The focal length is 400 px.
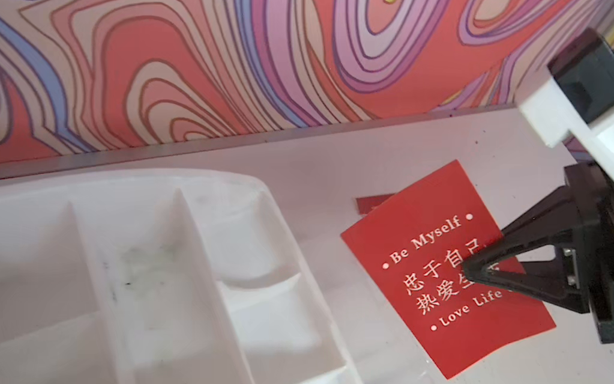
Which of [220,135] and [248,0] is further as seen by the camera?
[220,135]

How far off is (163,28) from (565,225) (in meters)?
0.46

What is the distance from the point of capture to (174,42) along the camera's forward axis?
522 millimetres

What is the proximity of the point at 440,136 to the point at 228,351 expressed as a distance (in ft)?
1.93

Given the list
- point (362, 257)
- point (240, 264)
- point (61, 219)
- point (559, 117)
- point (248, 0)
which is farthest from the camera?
point (248, 0)

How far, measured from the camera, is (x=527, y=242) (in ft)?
0.79

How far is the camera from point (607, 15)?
72.4 cm

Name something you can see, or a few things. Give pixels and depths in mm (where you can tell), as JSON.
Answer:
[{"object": "white organizer", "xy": [69, 285]}, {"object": "red postcard", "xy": [469, 341], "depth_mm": 282}]

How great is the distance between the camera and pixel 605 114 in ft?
0.63

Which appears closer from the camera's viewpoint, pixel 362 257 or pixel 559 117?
pixel 559 117

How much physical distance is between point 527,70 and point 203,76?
0.61 meters

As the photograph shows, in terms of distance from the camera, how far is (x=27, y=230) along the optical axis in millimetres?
219

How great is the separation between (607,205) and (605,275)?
39mm

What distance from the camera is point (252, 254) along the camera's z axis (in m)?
0.27

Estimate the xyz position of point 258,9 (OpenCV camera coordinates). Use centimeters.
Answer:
(-5.2, -19.9, 52.7)

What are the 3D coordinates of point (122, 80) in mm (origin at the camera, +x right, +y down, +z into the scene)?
(-210, -117, 533)

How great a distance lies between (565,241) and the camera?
0.742 feet

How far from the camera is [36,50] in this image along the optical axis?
18.96 inches
